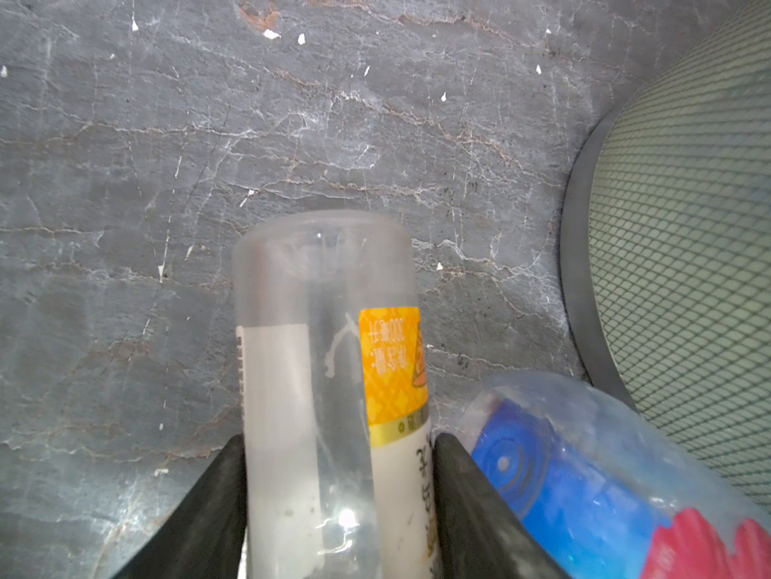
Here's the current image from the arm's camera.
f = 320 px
In the photo, the bin near (708,226) appears, relative to the orange-and-white label near (394,372), more to the right.
Considering only the image's vertical axis, the way the orange-and-white label near (394,372) lies from the bin near (708,226) is down.
